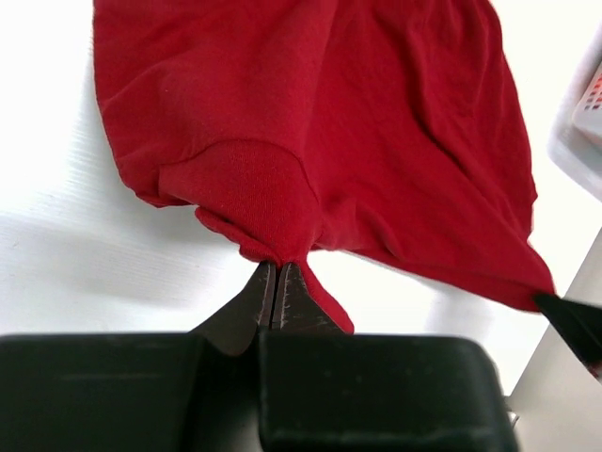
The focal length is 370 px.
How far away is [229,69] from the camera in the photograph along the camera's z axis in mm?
280

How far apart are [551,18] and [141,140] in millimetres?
517

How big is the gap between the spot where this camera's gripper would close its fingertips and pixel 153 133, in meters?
0.18

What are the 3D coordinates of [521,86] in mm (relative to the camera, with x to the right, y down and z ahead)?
(296, -186, 475)

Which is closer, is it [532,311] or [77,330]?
[77,330]

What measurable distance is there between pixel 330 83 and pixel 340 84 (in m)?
0.01

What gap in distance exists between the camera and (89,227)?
31.0 cm

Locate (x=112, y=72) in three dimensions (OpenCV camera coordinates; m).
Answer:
(-0.137, -0.119, 0.276)

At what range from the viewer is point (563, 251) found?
65.6 cm

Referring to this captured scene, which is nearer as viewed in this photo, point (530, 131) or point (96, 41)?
point (96, 41)

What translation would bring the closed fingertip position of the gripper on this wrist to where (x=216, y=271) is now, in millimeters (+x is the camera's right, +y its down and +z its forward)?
(-72, 26, 224)

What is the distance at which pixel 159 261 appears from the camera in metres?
0.34

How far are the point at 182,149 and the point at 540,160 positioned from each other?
1.736ft

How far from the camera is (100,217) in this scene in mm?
310

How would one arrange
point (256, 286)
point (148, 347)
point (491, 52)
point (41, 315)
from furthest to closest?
point (491, 52)
point (41, 315)
point (256, 286)
point (148, 347)

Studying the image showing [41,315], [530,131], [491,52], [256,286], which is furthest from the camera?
[530,131]

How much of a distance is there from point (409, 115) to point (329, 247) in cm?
16.6

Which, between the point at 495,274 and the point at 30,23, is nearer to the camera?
the point at 30,23

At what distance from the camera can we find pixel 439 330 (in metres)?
0.57

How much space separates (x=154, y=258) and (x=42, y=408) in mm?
330

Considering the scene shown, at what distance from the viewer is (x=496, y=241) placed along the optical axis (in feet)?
1.45

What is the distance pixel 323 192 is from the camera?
365 millimetres

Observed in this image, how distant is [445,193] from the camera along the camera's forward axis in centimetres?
42.4

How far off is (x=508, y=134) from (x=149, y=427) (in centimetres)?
51.6

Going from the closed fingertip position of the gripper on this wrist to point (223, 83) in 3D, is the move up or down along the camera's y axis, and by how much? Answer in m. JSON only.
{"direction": "up", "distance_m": 0.124}

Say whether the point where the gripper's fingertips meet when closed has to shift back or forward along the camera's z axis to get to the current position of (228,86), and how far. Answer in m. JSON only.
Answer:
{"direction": "forward", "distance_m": 0.120}

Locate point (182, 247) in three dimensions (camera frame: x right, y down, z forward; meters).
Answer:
(-0.106, 0.017, 0.350)
